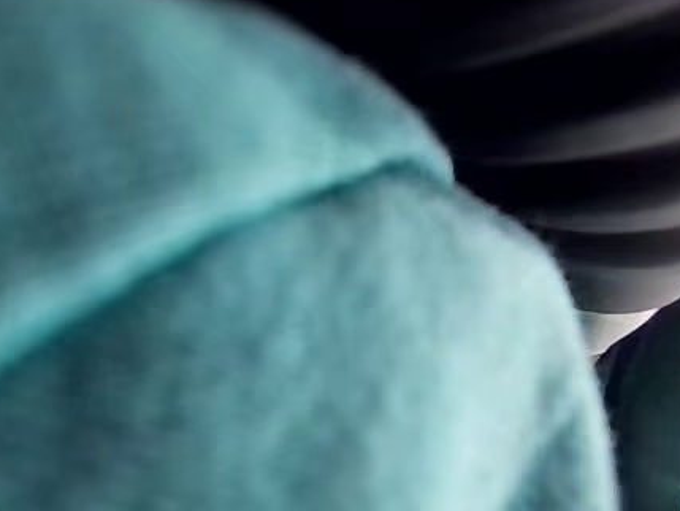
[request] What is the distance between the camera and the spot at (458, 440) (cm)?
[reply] 6.1 cm
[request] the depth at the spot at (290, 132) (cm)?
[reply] 7.2 cm
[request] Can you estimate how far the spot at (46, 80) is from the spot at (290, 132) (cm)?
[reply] 3.1 cm
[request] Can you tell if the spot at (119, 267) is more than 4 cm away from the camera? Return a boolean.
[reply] True
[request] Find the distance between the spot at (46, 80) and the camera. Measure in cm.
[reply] 5.2 cm
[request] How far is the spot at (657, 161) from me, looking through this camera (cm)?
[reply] 8.4 cm
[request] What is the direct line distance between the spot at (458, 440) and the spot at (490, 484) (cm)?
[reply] 1.6 cm
